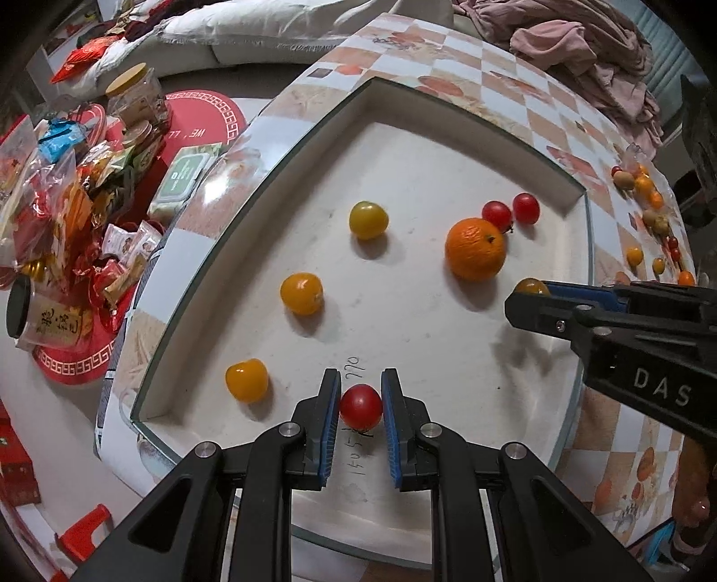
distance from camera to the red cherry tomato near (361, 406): 11 cm.
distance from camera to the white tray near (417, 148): 19 cm.
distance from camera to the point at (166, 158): 40 cm.
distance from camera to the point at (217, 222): 16 cm.
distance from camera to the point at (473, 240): 13 cm.
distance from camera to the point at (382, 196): 17 cm.
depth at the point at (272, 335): 14 cm.
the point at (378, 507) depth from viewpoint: 12 cm.
